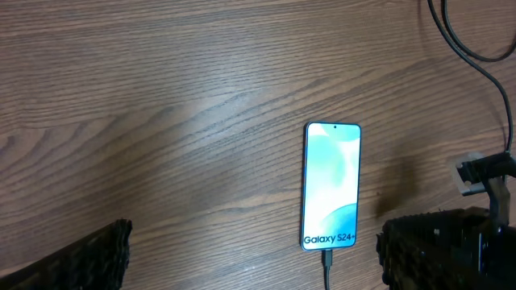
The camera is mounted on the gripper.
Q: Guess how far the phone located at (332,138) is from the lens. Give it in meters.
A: 0.321 meters.
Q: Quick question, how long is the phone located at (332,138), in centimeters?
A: 15.7 centimeters.
